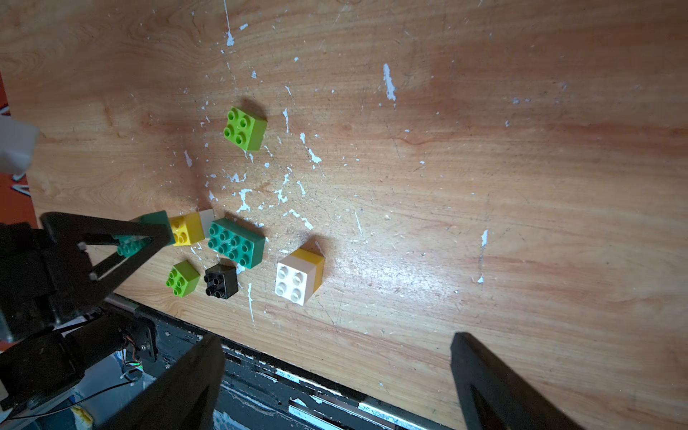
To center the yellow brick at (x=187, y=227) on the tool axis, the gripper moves 16.9 centimetres to the left and 5.0 centimetres down.
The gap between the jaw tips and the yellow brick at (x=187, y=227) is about 24.4 centimetres.
